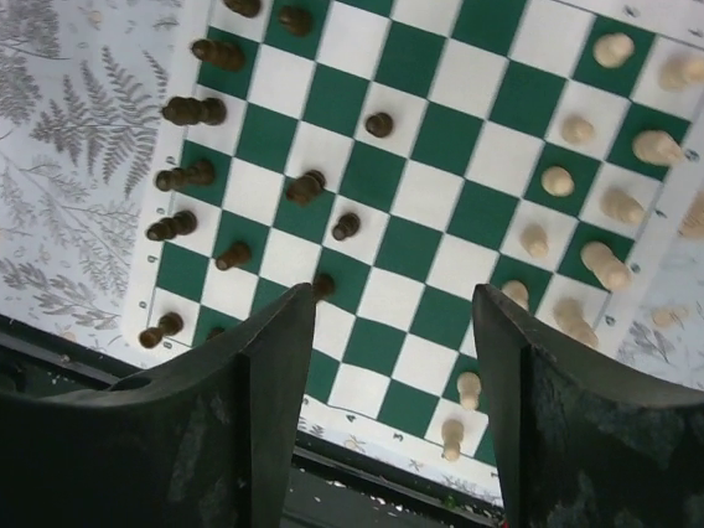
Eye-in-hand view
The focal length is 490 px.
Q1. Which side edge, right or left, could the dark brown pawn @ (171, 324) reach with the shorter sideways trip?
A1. left

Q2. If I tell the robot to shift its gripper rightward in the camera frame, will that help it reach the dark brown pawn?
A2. no

